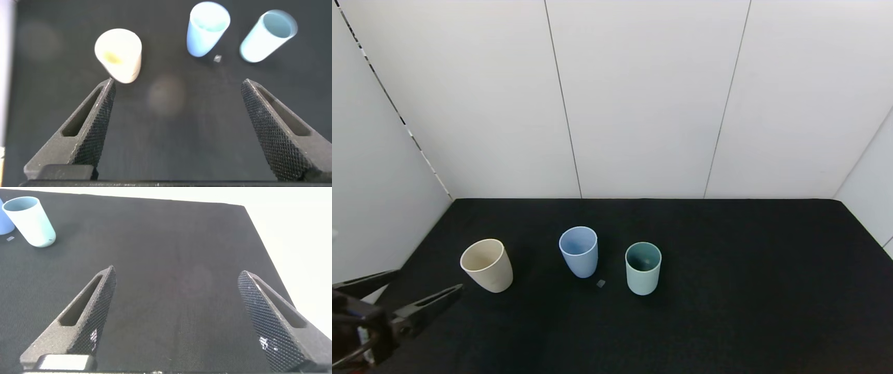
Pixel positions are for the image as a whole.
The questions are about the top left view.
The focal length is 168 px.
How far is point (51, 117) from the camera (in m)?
0.347
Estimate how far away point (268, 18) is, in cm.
34.2
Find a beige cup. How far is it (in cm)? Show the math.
Position in the image: (119, 54)
Edges: (117, 29), (117, 81)
Size in the image = 81 - 29 = 52 px
True size ≈ 10.7 cm
Depth = focal length × true size / size in the image = 168 × 10.7 / 52 = 34.6 cm
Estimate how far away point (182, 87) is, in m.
0.382
